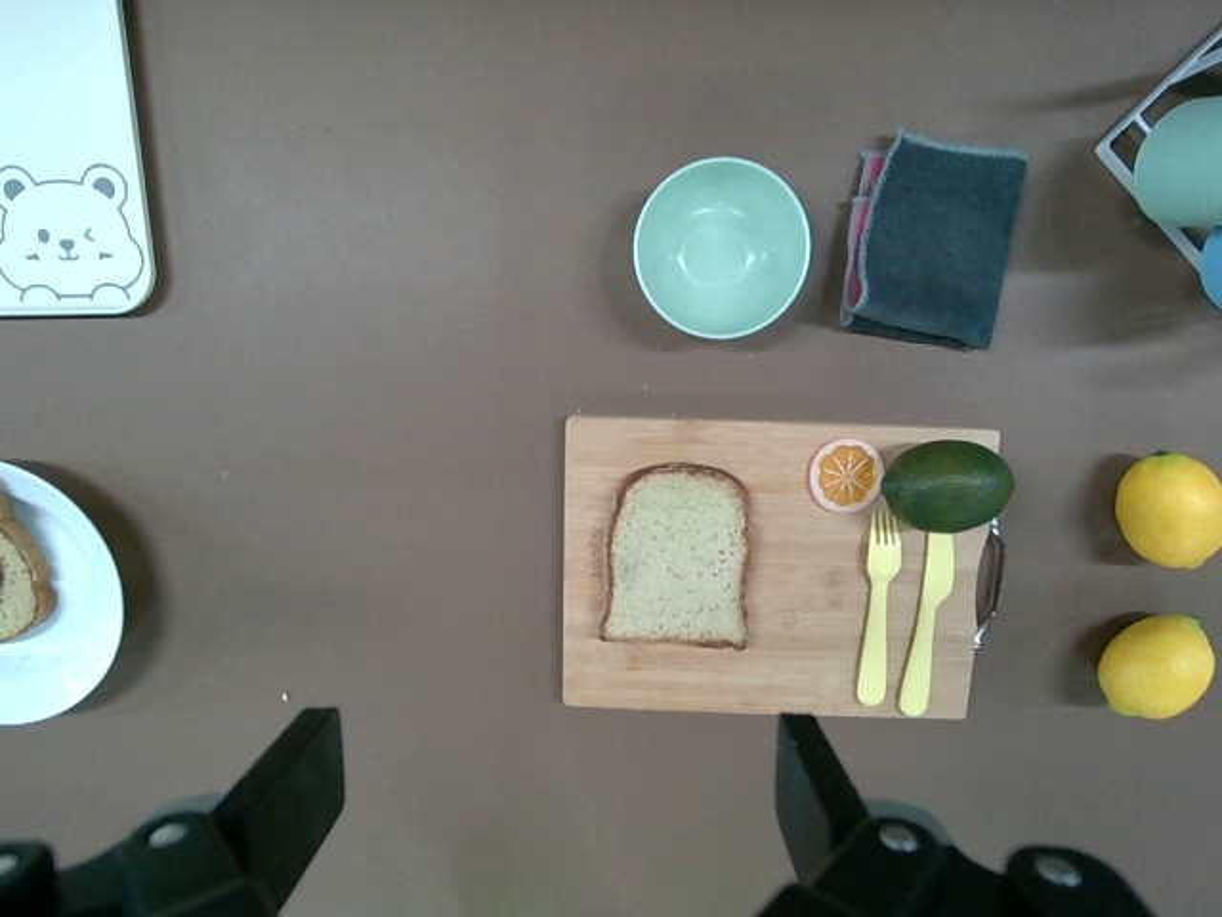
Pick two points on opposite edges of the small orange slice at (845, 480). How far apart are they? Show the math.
Actual size ≈ 5.8 cm
Edge pixels: (845, 438), (845, 512)
Size in the image = 512 − 438 = 74 px
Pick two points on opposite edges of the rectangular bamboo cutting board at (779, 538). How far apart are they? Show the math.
Actual size ≈ 24.0 cm
Edge pixels: (774, 714), (783, 423)
Size in the image = √((783 − 774)² + (714 − 423)²) = 291 px
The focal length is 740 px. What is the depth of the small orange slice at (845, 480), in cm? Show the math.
Distance from the camera = focal length × actual size ÷ size in the image = 740 × 5.8 ÷ 74 = 58.0 cm
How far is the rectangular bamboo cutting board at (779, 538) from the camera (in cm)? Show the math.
Distance from the camera = focal length × actual size ÷ size in the image = 740 × 24.0 ÷ 291 = 61.0 cm
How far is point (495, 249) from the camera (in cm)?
56.3
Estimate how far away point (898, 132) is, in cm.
52.6
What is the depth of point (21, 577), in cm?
56.0
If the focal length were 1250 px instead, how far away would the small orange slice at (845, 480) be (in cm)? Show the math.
Distance from the camera = focal length × actual size ÷ size in the image = 1250 × 5.8 ÷ 74 = 98.0 cm
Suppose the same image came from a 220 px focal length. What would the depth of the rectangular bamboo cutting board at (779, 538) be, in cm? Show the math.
Distance from the camera = focal length × actual size ÷ size in the image = 220 × 24.0 ÷ 291 = 18.1 cm
